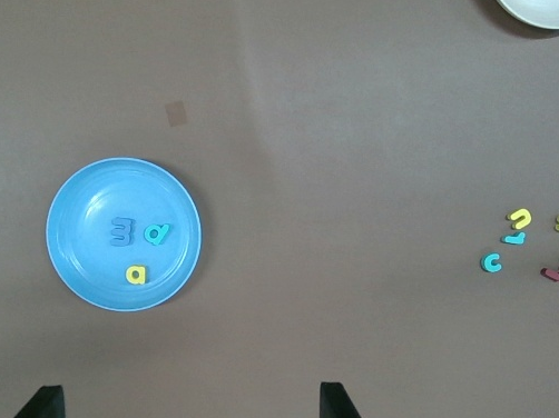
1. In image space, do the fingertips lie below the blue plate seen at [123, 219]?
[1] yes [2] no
[1] yes
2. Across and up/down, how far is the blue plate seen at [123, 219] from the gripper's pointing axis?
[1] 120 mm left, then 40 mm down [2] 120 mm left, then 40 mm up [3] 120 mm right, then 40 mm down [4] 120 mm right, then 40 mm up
[2] 120 mm left, then 40 mm up
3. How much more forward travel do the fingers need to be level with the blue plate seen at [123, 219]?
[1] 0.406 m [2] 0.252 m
[1] 0.406 m
